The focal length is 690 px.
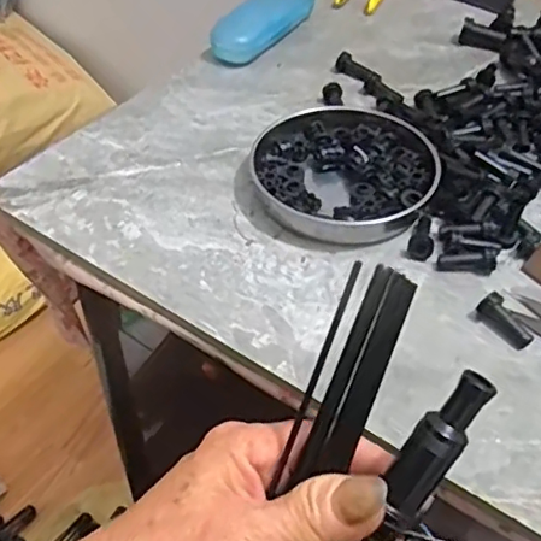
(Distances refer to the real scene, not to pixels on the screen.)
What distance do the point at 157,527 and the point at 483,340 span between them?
26.5cm

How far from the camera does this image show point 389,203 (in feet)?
1.679

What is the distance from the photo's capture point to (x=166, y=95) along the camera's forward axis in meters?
0.635

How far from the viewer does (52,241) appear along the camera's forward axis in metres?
0.502

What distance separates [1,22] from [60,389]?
2.569 ft

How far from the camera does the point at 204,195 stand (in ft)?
1.757

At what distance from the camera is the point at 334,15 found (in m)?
0.763

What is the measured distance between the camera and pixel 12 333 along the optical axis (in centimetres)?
143.7

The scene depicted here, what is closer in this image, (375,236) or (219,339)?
(219,339)

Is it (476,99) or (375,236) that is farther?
(476,99)

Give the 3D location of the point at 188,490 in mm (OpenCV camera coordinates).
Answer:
(-31, 82, 258)

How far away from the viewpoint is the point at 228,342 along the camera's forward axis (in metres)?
0.440

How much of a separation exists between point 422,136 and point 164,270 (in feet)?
0.785

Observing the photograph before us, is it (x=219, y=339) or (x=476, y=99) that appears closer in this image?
(x=219, y=339)

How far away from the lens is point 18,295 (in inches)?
54.53

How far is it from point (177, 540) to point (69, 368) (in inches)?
46.82

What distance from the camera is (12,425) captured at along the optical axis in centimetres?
131.0

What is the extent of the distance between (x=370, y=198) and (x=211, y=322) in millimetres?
159

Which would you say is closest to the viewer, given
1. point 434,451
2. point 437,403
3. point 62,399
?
point 434,451

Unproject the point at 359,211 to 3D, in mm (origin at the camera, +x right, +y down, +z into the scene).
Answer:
(66, -44, 507)

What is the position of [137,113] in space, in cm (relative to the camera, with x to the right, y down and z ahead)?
(-11.9, -14.0, 61.0)

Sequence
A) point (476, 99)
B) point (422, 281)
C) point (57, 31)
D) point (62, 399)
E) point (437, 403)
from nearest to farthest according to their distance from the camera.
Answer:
point (437, 403) → point (422, 281) → point (476, 99) → point (62, 399) → point (57, 31)

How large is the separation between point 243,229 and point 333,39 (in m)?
0.329
